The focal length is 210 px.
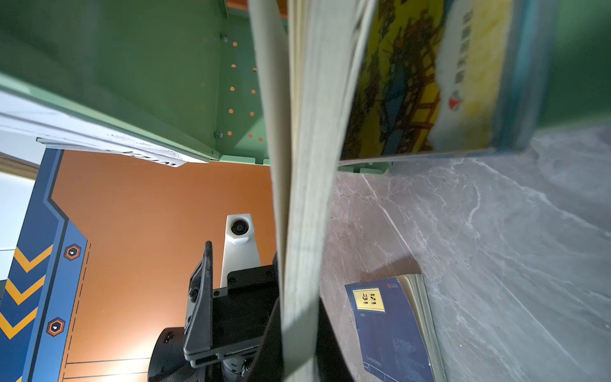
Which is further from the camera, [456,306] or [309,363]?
[456,306]

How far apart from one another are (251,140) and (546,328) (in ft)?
1.10

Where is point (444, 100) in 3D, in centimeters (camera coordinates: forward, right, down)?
(8.1, 5.5, -3.0)

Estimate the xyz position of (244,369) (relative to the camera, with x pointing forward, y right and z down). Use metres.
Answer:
(0.222, -0.055, 0.179)

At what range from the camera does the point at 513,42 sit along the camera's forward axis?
0.06 metres

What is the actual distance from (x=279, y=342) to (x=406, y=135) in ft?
0.32

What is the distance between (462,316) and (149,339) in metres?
0.84

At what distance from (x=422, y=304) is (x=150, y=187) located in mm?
845

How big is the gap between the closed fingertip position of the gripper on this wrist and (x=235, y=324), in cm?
13.3

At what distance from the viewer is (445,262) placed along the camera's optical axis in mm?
237

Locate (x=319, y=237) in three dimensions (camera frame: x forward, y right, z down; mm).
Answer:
(58, 6, 13)

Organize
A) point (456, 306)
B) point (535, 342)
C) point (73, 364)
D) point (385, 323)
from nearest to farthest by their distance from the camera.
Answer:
point (535, 342) < point (456, 306) < point (385, 323) < point (73, 364)

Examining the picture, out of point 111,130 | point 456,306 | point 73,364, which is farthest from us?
point 73,364

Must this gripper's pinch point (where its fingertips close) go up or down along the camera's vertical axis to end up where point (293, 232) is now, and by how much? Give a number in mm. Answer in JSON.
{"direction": "up", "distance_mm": 39}

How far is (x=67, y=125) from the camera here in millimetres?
104

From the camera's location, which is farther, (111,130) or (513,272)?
(513,272)

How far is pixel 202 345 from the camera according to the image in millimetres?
169

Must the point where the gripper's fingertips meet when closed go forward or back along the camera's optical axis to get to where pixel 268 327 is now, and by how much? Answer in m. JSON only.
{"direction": "back", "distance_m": 0.020}

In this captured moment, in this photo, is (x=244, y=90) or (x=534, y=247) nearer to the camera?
(x=534, y=247)

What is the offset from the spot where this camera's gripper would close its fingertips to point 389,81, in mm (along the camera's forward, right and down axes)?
(26, 52, -105)

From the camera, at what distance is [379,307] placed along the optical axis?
0.33 meters

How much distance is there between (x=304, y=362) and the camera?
0.07m

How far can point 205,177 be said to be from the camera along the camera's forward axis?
0.80 meters

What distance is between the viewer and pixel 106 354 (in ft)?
2.10

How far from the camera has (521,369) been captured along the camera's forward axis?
16.4cm

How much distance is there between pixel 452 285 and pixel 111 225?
92.1 centimetres

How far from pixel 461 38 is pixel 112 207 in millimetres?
950
